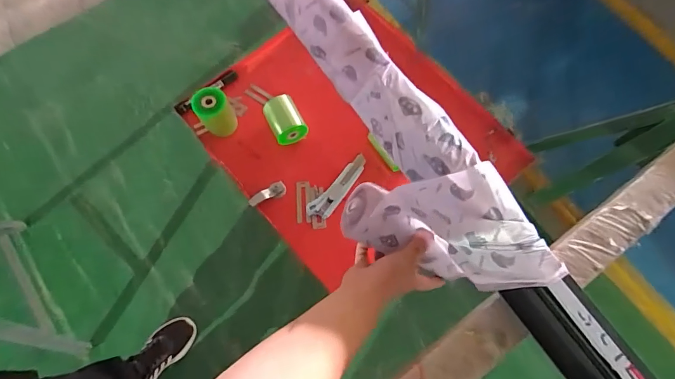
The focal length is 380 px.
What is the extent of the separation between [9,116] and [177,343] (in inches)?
53.55

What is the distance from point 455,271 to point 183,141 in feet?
4.106

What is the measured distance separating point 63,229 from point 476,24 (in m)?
2.037

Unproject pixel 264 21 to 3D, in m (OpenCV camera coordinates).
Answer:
(-0.341, -0.782, 1.777)

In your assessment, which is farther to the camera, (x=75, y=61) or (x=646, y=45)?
(x=75, y=61)

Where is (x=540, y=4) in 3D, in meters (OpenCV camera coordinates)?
(0.961, -0.877, 1.803)

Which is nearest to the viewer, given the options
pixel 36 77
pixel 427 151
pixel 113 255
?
pixel 427 151

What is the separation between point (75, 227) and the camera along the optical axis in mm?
1393

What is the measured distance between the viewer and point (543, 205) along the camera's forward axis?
126.1cm

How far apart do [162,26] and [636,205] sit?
2009mm

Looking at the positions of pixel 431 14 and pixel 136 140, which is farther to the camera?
pixel 431 14

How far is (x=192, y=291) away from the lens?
1.313m

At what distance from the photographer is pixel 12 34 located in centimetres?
56.9

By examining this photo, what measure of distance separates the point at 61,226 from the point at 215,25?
1.107m

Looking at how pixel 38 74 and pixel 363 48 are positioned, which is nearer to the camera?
pixel 363 48

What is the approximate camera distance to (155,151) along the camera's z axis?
148.0cm

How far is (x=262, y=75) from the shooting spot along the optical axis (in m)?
0.816

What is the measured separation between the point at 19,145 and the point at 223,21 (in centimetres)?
106.5

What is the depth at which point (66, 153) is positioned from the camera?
1.767 metres

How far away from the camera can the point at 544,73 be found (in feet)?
5.531

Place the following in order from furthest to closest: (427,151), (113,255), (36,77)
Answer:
(36,77), (113,255), (427,151)

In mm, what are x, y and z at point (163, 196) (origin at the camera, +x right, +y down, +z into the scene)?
(-654, 27, 1437)

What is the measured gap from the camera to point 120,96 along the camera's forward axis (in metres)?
1.891
